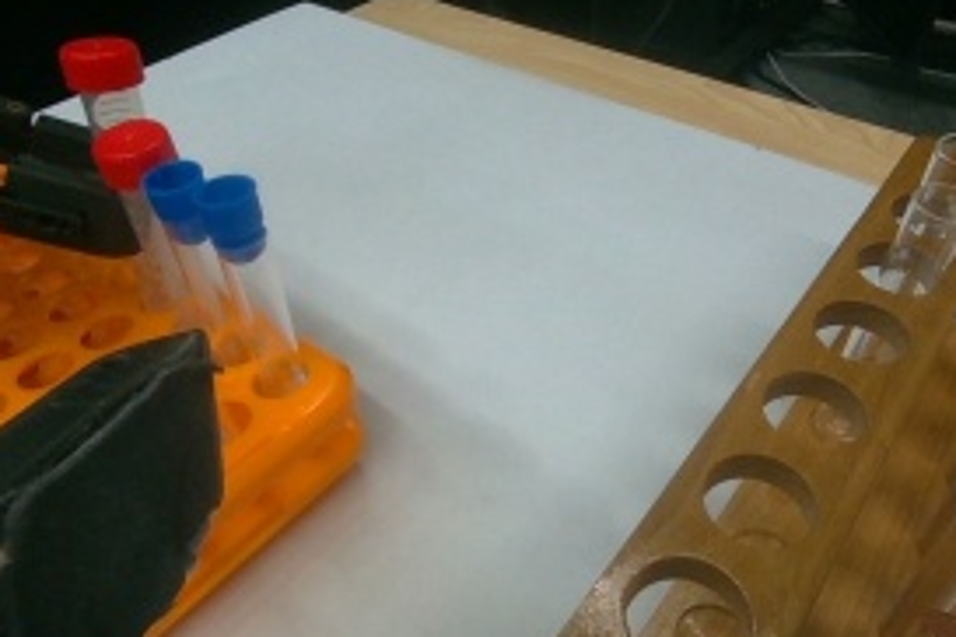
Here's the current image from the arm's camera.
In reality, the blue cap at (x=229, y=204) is 1.4 cm wide.
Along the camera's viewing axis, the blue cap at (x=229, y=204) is 19.0 cm out.
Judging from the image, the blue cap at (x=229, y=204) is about 2.3 cm long.
